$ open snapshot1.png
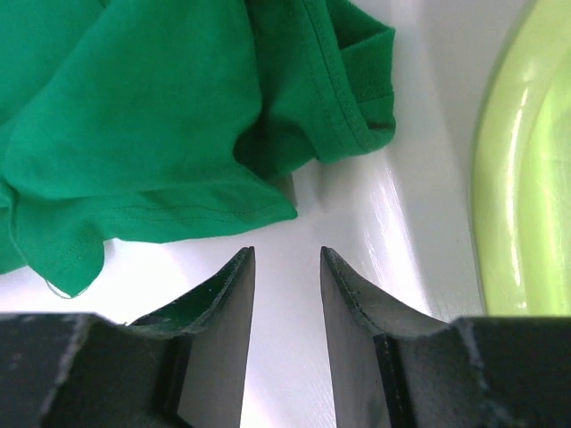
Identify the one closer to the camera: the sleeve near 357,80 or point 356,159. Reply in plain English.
The sleeve near 357,80, it seems.

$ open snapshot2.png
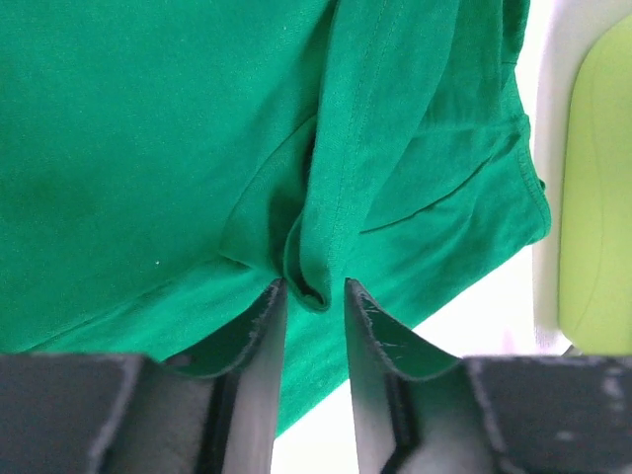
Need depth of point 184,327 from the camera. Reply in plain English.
Its depth is about 6.0 in.

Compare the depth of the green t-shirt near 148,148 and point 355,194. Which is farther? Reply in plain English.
Point 355,194 lies farther out.

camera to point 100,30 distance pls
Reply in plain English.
Around 4.3 in.

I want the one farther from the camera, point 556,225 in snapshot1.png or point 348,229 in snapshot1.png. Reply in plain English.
Point 348,229 in snapshot1.png is farther.

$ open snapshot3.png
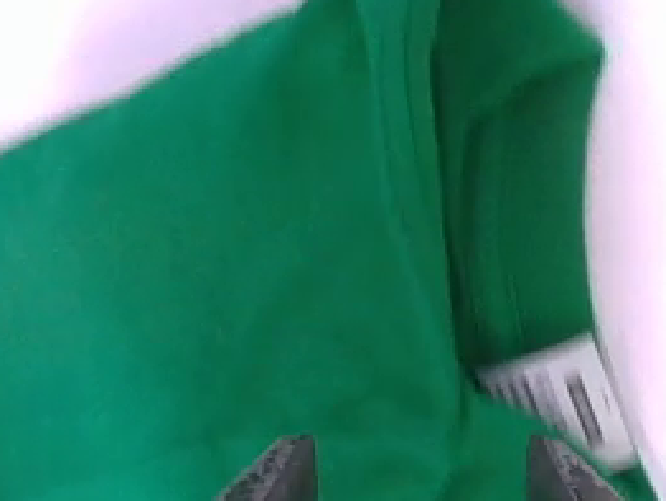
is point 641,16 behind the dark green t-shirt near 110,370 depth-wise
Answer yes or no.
No.

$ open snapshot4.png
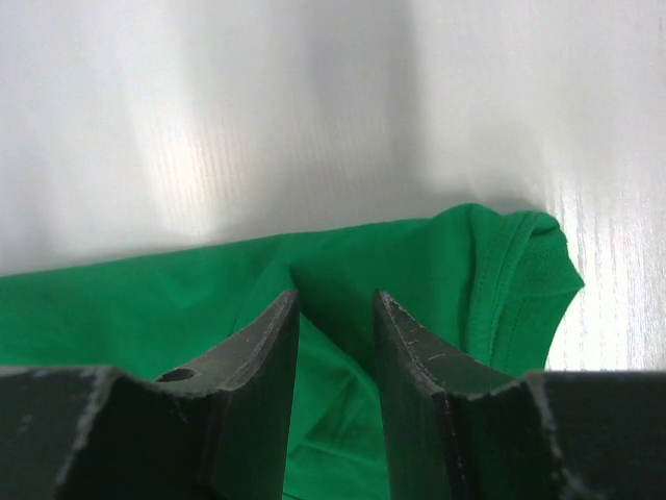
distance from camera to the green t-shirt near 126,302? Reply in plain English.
Looks like 9.7 in.

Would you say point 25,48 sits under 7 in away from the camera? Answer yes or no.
No.

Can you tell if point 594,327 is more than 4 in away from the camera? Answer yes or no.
Yes.

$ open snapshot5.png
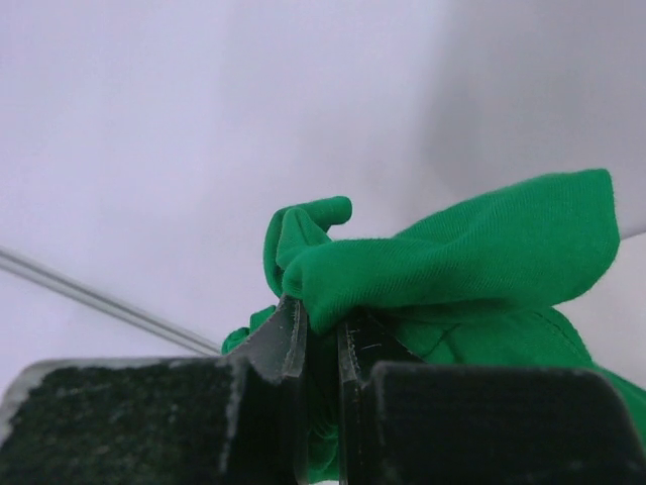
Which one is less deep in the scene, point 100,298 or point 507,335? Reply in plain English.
Point 507,335 is closer to the camera.

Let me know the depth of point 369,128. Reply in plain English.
I'd estimate 18.4 in.

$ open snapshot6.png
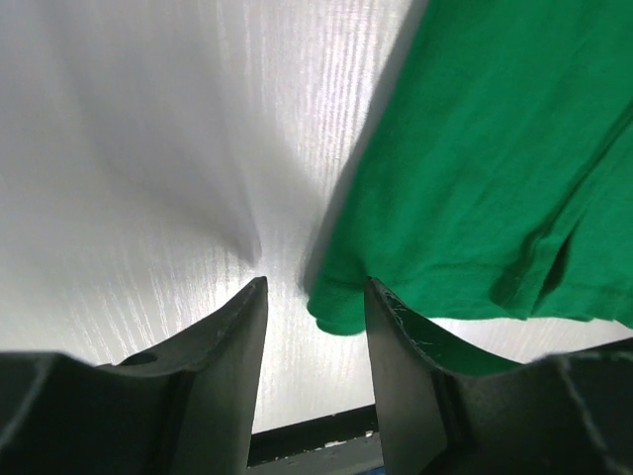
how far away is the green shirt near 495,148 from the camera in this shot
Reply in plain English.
About 5.3 in.

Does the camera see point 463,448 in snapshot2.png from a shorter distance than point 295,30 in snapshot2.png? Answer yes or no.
Yes.

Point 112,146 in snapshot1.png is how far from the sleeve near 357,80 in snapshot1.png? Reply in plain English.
I'd say 4.5 in.

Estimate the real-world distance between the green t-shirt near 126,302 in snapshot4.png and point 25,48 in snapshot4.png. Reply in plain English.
About 6.5 in apart.

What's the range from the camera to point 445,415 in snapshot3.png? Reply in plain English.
Depth: 9.1 in.

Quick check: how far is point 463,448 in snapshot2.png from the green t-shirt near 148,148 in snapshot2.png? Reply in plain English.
Somewhere around 4.8 in.

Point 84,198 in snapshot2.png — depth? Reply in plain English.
4.7 in.

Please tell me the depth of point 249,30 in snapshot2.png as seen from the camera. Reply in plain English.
The depth is 5.0 in.

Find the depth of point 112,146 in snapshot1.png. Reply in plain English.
It's roughly 6.4 in from the lens.

